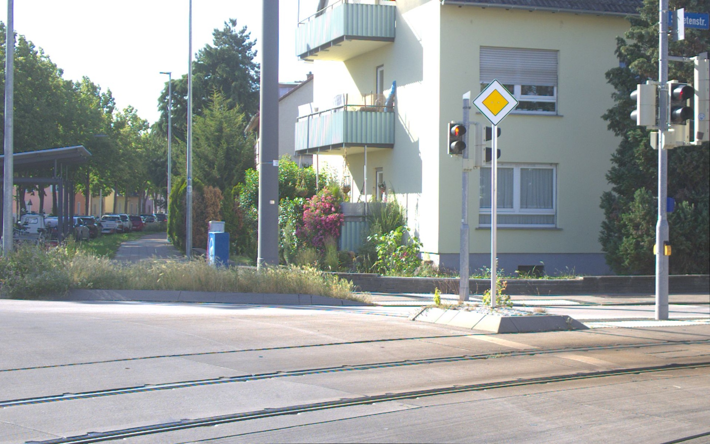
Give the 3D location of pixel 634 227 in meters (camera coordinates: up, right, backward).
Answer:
(-0.21, 6.04, -27.16)

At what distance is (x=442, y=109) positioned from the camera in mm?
30562

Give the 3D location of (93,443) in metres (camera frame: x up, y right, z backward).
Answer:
(-1.38, -1.60, -7.81)

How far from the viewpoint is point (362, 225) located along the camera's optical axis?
32576 millimetres

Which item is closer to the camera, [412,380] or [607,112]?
[412,380]

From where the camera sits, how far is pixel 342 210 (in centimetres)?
3279

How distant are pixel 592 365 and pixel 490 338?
2.19m

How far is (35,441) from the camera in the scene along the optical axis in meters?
7.82

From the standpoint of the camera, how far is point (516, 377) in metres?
11.1

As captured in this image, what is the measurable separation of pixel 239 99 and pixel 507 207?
43.7 meters

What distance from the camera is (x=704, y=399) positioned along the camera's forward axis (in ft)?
33.3

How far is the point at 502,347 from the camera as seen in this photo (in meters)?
13.3

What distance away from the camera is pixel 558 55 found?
30.8m

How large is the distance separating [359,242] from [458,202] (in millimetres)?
3642

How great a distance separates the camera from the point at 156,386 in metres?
10.2

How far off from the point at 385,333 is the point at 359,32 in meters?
19.1

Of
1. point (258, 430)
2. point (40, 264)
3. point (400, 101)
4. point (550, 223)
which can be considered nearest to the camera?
point (258, 430)

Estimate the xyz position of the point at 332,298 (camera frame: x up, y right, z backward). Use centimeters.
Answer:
(-130, -33, -2061)

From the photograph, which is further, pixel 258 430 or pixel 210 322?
pixel 210 322

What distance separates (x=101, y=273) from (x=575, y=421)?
14.1 m

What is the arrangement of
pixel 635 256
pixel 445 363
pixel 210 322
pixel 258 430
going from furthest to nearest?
pixel 635 256
pixel 210 322
pixel 445 363
pixel 258 430

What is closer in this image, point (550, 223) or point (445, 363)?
point (445, 363)

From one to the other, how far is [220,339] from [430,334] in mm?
2468
